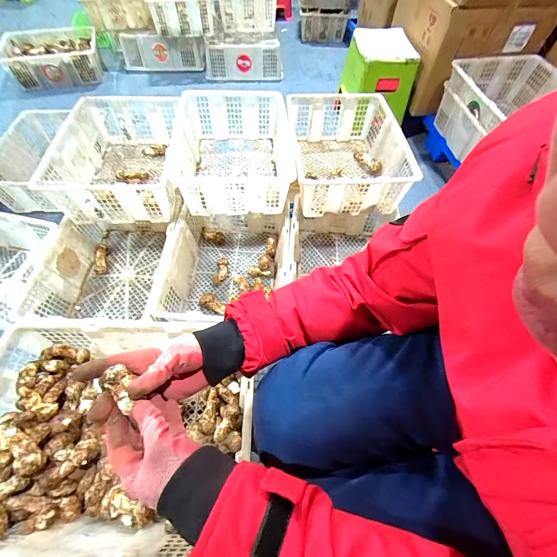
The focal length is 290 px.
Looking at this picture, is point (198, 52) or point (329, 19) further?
point (329, 19)

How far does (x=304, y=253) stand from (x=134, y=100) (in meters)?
0.746

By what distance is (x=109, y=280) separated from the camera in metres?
0.942

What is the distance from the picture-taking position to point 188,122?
989 mm

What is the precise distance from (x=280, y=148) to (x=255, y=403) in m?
0.982

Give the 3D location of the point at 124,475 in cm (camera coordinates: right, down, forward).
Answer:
(-14.8, 18.9, 27.5)

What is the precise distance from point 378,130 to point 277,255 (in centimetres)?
60.6

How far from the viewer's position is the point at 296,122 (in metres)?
1.061

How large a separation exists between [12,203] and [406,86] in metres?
1.700

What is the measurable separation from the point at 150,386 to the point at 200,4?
1705mm

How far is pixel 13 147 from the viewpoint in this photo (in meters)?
1.047

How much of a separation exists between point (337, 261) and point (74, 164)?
894 mm

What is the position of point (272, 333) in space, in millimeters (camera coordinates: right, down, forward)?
(-8, 74, 386)

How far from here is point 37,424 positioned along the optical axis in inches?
19.60

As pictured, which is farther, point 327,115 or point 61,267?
point 327,115

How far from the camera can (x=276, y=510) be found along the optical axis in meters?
0.226

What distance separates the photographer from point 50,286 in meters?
0.809

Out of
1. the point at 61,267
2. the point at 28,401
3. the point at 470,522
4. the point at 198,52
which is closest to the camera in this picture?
the point at 470,522

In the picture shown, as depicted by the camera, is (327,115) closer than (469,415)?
No

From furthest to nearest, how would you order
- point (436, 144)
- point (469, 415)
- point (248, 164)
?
point (436, 144), point (248, 164), point (469, 415)

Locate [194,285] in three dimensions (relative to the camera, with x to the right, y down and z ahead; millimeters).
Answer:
(-280, 23, 955)

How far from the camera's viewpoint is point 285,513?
22.7cm

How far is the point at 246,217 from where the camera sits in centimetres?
105.3
